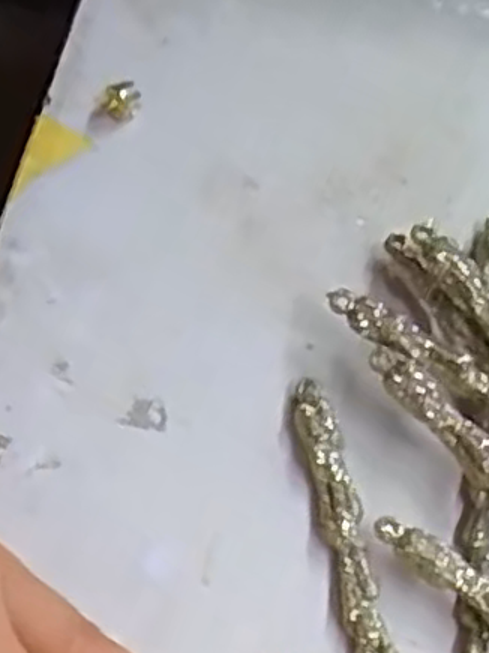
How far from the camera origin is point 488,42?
363 millimetres

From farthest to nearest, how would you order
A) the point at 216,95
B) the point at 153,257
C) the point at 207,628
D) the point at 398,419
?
the point at 216,95 > the point at 153,257 > the point at 398,419 > the point at 207,628

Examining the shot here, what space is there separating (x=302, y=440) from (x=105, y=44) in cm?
17.4

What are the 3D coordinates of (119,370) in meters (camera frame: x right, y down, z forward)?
(-0.038, 0.013, 0.285)

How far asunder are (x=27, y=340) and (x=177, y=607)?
9.5 cm

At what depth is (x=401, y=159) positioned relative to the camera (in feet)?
1.119

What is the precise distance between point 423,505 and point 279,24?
0.197 m

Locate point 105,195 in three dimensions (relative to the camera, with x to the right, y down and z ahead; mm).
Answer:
(-47, -44, 322)

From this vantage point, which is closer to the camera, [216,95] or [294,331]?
[294,331]

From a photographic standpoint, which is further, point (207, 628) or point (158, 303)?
point (158, 303)

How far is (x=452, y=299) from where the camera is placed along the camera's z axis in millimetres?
289

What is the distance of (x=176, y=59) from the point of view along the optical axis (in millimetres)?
356

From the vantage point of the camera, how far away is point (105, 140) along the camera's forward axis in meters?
0.330

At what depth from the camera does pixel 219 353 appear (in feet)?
0.957

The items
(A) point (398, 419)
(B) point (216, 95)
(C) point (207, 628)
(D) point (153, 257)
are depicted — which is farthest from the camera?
(B) point (216, 95)

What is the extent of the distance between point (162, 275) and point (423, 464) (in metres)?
0.102

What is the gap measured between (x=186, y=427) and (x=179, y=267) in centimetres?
5.8

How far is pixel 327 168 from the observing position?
1.104 feet

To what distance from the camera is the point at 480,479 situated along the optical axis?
0.260 m

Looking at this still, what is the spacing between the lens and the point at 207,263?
31.0cm

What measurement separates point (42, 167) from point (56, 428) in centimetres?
9.9

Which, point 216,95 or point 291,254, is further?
point 216,95

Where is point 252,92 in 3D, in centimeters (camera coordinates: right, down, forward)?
(0.3, -8.6, 35.4)
